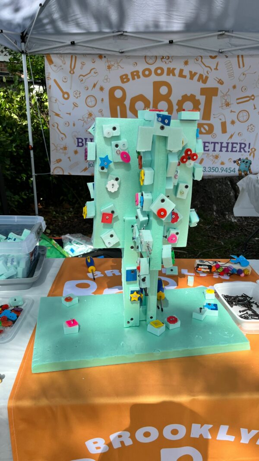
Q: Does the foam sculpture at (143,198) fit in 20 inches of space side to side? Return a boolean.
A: True
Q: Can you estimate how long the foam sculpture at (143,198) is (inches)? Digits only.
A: 24.0
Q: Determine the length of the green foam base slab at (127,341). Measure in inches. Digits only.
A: 23.4
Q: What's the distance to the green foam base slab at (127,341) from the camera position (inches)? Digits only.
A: 45.6
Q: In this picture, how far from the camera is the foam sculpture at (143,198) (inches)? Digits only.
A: 41.7
